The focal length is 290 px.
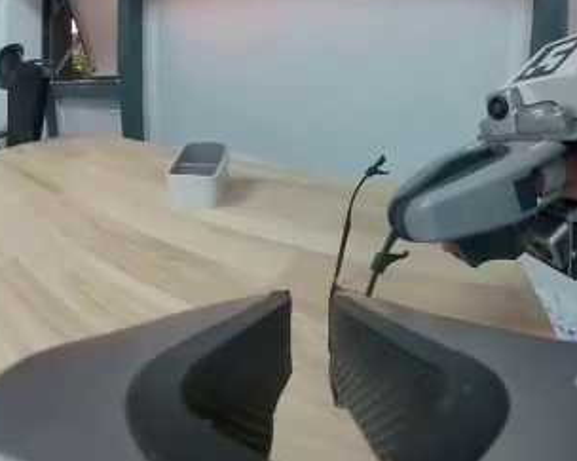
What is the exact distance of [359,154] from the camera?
1.051 m

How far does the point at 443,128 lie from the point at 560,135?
0.922 m

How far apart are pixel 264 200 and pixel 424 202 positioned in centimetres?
42.5

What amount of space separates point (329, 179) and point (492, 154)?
0.497 metres

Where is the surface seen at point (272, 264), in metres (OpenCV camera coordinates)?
(-0.021, 0.045, 0.380)

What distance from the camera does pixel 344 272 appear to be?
0.370m

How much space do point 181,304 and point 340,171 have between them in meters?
0.919

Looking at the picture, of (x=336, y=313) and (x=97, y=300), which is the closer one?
(x=336, y=313)

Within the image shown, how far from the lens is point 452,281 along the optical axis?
347 mm

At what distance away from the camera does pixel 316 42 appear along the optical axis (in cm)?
90.1

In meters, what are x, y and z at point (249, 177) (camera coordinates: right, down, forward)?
(-0.091, -0.120, 0.652)

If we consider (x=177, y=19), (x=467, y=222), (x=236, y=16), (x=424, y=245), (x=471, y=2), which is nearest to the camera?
(x=467, y=222)

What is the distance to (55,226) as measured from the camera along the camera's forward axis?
0.410 m

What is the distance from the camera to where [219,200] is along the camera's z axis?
0.523 m

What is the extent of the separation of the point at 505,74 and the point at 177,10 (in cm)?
141.1

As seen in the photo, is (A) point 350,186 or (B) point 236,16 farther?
(B) point 236,16

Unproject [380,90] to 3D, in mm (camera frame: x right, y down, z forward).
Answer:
(332, -494, 906)

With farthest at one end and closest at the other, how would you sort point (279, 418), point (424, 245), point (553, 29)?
point (553, 29) > point (424, 245) > point (279, 418)

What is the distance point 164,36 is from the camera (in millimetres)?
1110

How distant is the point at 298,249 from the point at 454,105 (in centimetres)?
84.0

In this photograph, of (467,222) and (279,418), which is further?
(279,418)

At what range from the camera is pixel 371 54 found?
854 mm

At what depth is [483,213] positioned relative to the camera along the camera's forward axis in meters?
0.133
